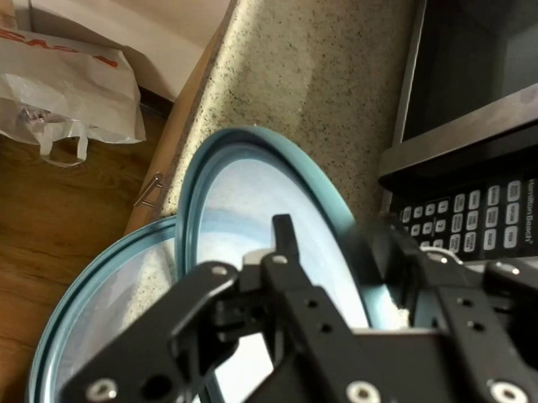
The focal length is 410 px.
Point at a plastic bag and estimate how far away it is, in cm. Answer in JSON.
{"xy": [48, 85], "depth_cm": 88.1}
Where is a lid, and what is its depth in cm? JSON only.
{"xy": [123, 281], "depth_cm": 36.2}
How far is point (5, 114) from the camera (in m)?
0.927
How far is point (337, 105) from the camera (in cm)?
51.1
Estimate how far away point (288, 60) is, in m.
0.491
